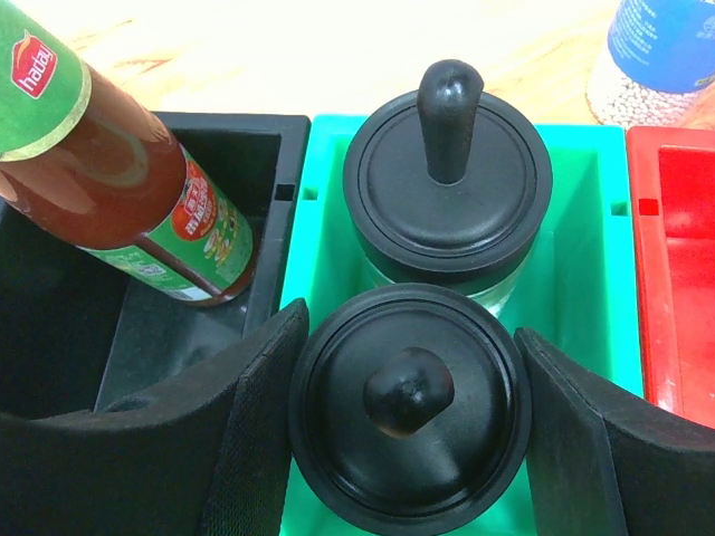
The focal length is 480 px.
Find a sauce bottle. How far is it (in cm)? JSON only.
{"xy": [50, 133], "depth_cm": 12.5}
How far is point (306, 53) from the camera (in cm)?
29.8
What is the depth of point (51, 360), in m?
0.20
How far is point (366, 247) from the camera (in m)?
0.14
